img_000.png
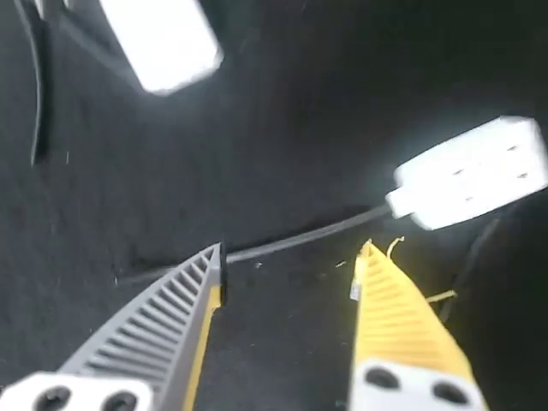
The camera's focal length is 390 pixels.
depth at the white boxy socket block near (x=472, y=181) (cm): 15.1
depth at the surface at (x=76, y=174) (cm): 17.3
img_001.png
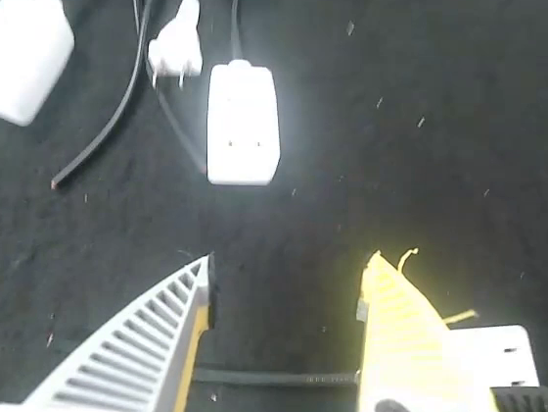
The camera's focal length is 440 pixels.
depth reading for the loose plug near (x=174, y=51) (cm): 20.9
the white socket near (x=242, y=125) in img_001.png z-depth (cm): 19.0
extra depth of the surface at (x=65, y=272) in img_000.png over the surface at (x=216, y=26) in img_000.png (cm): 2.8
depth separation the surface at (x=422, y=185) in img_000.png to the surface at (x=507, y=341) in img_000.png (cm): 3.2
